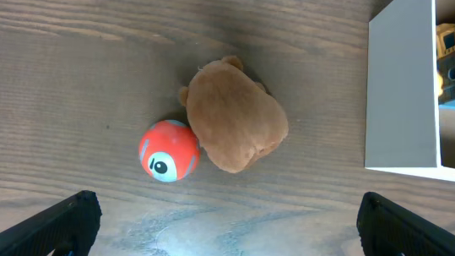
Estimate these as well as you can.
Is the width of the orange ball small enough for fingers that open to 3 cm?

no

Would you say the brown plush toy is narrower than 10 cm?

yes

